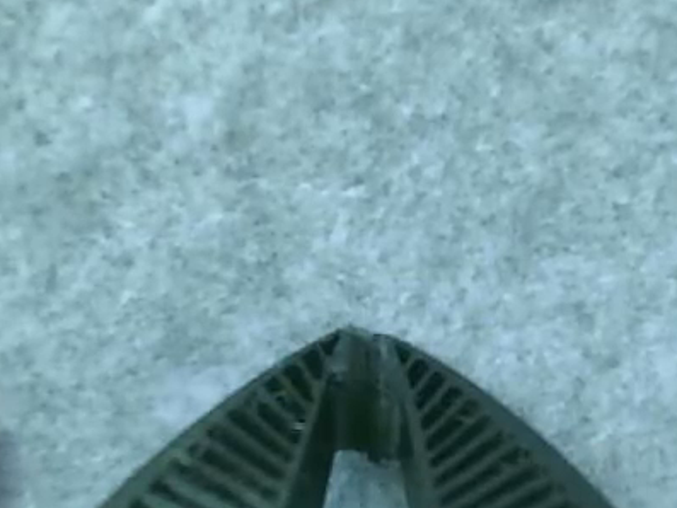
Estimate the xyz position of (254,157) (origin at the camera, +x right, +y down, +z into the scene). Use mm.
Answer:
(-13, -15, 121)

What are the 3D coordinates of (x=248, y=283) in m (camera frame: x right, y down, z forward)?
(-0.014, 0.005, 0.124)

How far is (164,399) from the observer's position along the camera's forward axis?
12.7cm

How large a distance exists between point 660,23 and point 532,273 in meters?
0.04

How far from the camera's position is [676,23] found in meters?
0.11

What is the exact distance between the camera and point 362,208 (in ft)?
0.39

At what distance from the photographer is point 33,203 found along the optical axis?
12.6 cm

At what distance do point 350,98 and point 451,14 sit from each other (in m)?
0.02

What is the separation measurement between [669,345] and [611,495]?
2.5 cm

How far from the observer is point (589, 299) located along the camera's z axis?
118 mm

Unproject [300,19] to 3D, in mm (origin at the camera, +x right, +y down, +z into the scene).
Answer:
(-6, -36, 117)

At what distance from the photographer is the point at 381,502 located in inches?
4.92

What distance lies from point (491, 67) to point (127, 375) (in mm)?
75

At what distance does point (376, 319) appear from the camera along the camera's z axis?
122 mm

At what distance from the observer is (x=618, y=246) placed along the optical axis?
0.381ft

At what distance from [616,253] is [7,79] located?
9.8 centimetres

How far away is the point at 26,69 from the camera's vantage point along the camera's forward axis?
124 mm
